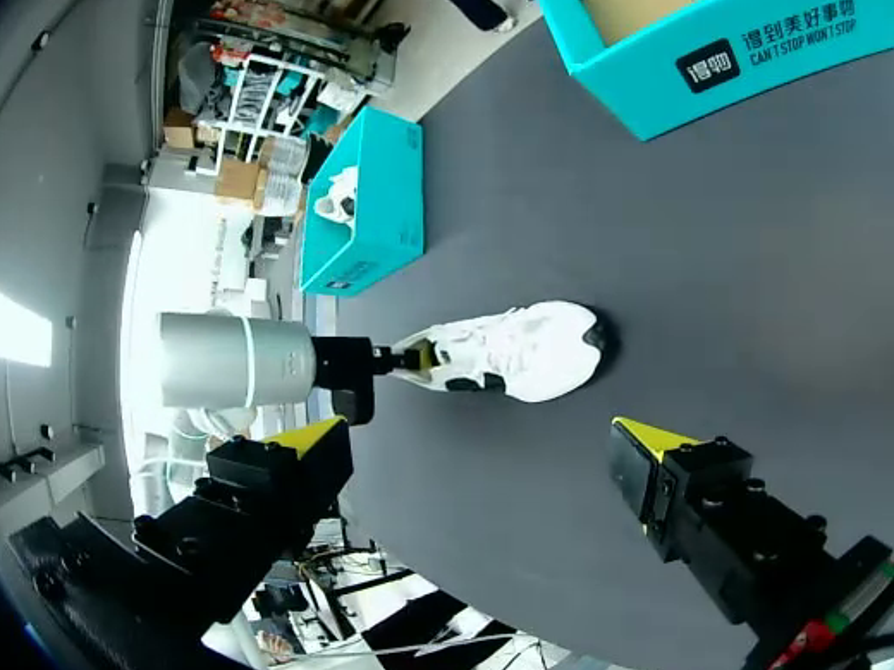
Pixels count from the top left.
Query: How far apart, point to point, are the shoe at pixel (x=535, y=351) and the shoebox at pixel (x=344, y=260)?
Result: Roughly 16.6 inches.
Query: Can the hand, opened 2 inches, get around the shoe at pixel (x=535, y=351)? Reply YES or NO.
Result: NO
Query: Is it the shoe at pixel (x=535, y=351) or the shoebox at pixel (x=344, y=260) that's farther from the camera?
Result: The shoebox is the farther one.
